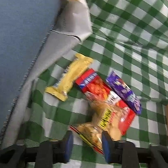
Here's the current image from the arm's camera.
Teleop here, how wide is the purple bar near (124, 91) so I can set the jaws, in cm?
Just about 2.9 centimetres.
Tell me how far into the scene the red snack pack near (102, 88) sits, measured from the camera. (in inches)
Somewhere near 12.3 inches.
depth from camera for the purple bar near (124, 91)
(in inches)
Somewhere near 12.0 inches.
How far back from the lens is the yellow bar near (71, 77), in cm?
Roughly 28.7 centimetres.
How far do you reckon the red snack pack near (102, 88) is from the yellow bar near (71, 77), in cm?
Around 7.0 centimetres, point to point.
